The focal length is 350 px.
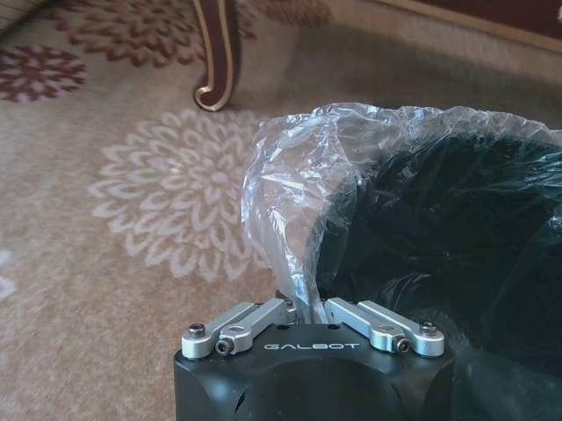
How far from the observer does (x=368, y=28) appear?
1.243 meters

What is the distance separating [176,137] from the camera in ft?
2.439

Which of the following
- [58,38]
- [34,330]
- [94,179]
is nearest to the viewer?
[34,330]

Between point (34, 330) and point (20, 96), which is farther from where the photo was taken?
point (20, 96)

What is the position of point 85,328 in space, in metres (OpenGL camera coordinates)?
(-0.280, -0.159, -0.487)

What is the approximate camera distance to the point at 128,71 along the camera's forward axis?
0.851 m

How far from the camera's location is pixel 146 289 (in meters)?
0.535

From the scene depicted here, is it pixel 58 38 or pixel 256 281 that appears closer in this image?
pixel 256 281

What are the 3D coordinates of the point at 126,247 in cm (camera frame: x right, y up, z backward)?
(-25.8, -5.2, -57.1)

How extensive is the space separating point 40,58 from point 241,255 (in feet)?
2.335

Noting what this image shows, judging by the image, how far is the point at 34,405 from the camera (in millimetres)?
425

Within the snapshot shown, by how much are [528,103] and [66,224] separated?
1331 millimetres

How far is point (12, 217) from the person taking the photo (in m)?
0.567

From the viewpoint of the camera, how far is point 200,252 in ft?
1.937

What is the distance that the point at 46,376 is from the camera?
1.460 ft

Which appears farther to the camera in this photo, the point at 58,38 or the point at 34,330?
the point at 58,38

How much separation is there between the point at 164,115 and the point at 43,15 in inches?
20.14

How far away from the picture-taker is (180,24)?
1027 millimetres

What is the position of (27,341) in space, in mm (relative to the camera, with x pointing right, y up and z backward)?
(-345, -169, -464)

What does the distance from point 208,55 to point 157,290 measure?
477mm

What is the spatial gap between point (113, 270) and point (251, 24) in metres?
0.909

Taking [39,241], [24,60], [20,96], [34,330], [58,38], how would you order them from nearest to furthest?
[34,330], [39,241], [20,96], [24,60], [58,38]

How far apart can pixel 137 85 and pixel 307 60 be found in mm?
496
